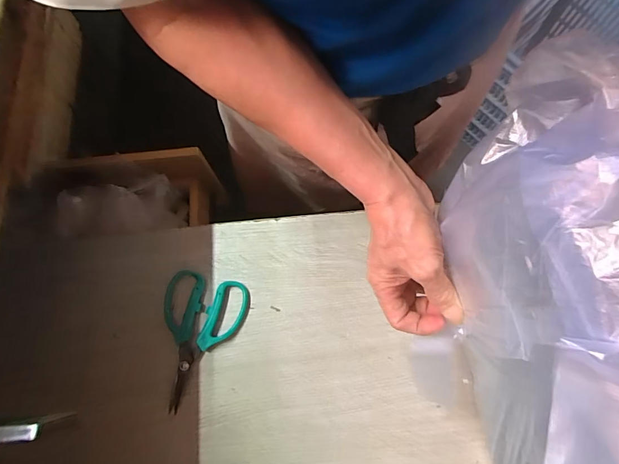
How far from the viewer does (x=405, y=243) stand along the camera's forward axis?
0.962ft

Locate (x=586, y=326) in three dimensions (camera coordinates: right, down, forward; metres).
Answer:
(0.131, 0.045, 0.174)

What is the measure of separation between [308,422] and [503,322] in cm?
27.9

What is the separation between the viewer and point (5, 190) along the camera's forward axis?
1.035ft

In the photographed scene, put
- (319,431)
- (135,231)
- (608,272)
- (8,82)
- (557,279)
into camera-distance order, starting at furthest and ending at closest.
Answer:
(135,231)
(319,431)
(8,82)
(557,279)
(608,272)

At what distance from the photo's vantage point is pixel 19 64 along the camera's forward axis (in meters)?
0.331

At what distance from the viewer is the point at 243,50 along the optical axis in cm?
28.5

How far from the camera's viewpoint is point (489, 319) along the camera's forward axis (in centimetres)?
25.4

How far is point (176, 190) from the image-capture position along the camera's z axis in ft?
2.002

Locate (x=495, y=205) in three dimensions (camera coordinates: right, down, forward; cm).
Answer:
(10.7, -1.5, 21.5)

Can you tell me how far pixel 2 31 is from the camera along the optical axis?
31.7 centimetres

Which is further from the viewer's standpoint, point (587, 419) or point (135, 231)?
point (135, 231)

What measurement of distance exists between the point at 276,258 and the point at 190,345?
0.462ft

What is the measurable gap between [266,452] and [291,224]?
0.262 metres

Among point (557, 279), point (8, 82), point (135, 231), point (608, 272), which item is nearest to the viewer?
point (608, 272)

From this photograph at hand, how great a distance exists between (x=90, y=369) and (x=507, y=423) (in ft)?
1.324

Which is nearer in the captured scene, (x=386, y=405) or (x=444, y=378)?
(x=444, y=378)

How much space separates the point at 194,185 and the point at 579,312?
535mm

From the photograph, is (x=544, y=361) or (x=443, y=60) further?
(x=443, y=60)

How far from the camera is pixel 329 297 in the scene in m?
0.466

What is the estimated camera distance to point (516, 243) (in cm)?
20.6

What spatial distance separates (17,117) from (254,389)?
34.6cm

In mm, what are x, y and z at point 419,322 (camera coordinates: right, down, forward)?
(96, 79, 327)
